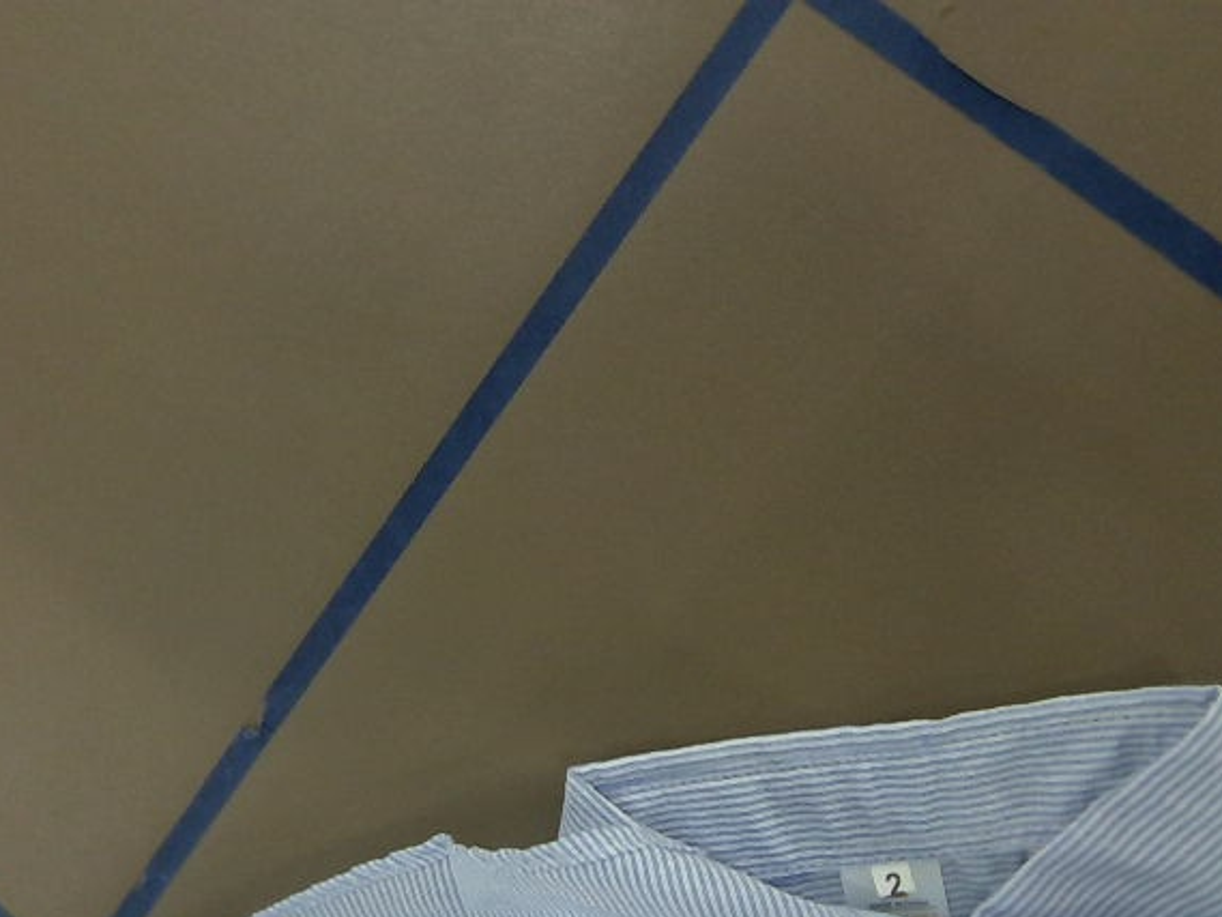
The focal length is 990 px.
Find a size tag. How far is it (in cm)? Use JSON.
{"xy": [903, 890], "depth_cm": 26.2}
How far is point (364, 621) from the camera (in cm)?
29.4
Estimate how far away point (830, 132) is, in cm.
25.1
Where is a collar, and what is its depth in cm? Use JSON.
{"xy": [1122, 814], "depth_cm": 24.4}
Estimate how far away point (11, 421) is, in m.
0.320
